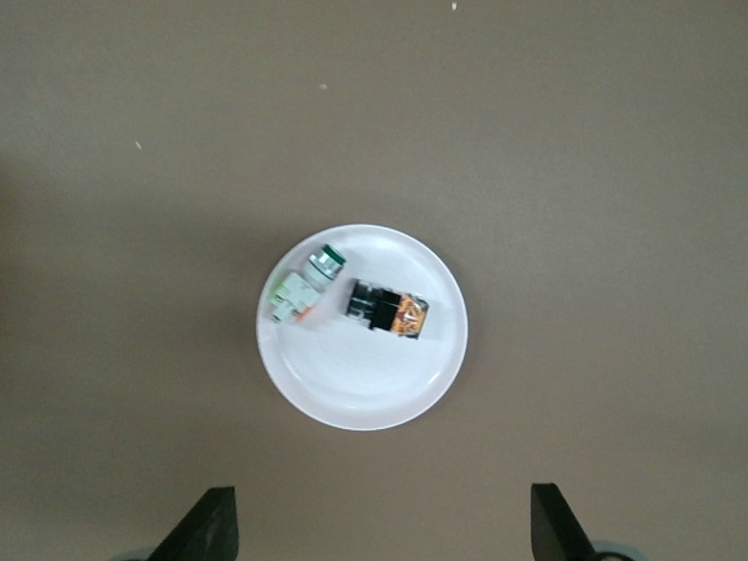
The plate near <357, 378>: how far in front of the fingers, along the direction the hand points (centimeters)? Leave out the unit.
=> 30.0
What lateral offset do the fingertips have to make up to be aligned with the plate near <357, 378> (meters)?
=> left by 0.041
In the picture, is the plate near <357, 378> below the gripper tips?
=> no
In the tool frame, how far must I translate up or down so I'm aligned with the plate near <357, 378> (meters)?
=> down by 0.036
